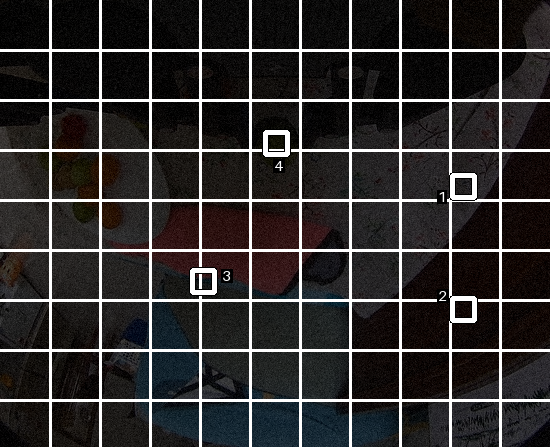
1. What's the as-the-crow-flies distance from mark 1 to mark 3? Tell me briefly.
36.8 centimetres
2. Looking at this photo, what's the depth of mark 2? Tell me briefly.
Roughly 17.5 centimetres from the viewpoint.
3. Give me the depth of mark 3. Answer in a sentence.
Its depth is about 38.2 centimetres.
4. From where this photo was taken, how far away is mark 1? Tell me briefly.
Approximately 18.3 centimetres.
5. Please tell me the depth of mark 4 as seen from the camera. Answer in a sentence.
I'd estimate 13.5 centimetres.
